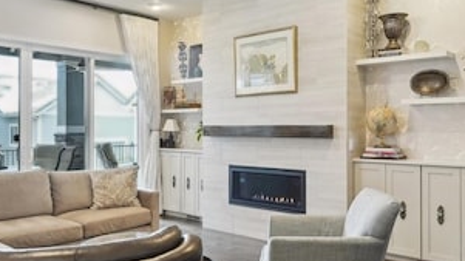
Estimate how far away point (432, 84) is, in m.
4.105
